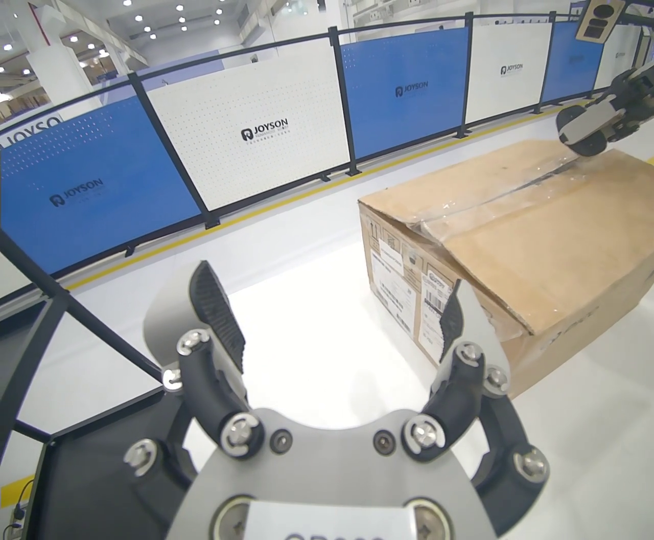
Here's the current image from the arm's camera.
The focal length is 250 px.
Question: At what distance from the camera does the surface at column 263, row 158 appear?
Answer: Around 7.2 ft

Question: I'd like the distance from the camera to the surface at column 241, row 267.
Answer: Around 5.5 ft

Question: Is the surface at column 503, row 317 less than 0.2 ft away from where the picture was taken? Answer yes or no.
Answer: No

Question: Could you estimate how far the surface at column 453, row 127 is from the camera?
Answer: Around 9.3 ft

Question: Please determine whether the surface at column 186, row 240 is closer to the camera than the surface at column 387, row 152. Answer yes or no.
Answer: Yes

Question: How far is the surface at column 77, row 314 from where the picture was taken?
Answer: Around 1.4 ft

